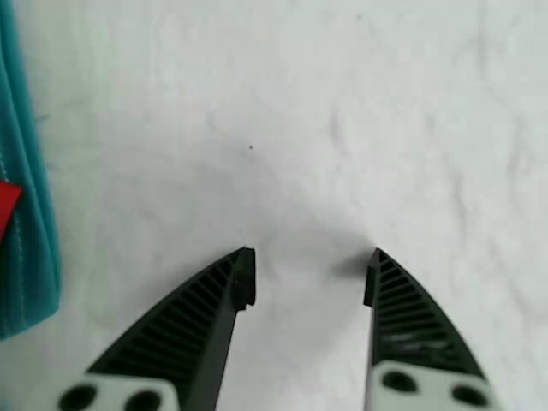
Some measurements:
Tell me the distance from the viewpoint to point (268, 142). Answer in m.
0.131 m
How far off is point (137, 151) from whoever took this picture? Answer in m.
0.133 m
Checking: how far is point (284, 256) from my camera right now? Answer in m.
0.137 m
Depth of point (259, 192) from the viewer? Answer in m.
0.134 m
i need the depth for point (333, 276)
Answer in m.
0.138 m
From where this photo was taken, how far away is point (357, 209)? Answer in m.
0.134 m
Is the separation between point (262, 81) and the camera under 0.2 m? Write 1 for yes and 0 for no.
1
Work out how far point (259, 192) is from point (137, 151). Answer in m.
0.044 m
